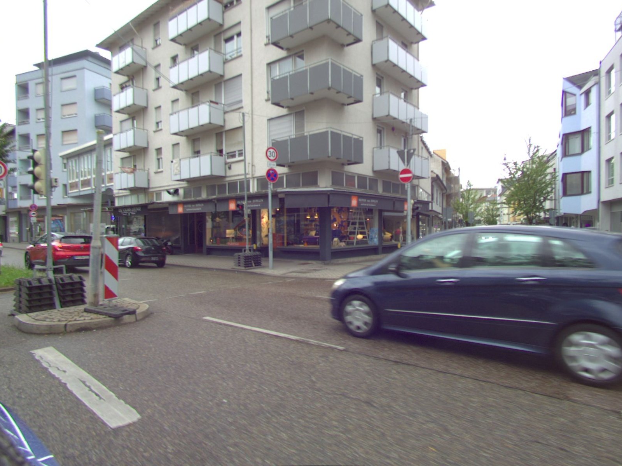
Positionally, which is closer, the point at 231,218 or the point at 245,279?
the point at 245,279

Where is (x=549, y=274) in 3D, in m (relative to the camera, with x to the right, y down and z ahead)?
(2.48, 0.42, 3.97)

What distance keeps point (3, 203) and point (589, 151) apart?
62.1 meters

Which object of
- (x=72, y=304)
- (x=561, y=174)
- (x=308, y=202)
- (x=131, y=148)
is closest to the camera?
(x=72, y=304)

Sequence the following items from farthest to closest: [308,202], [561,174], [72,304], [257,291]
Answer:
[561,174] > [308,202] > [257,291] > [72,304]

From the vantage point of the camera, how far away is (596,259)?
14.3 ft

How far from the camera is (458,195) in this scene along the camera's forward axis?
162 ft

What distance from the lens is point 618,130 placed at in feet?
79.1

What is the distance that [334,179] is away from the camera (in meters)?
18.3

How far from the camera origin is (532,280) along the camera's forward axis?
160 inches

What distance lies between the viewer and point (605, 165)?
26472mm

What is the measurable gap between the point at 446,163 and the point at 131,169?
33121mm

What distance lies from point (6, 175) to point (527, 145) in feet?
143

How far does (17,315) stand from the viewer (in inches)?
274

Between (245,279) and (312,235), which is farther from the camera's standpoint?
(312,235)

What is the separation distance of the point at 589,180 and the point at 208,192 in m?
29.1

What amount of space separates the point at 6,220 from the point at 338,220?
50214 mm

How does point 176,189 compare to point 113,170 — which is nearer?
point 176,189

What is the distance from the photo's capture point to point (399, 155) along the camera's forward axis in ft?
68.6

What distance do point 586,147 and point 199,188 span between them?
30619 millimetres

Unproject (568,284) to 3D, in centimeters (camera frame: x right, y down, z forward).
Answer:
(258, 50, 381)

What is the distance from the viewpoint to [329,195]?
16.5 metres

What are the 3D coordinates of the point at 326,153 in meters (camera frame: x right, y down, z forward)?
(0.66, -3.22, 16.25)
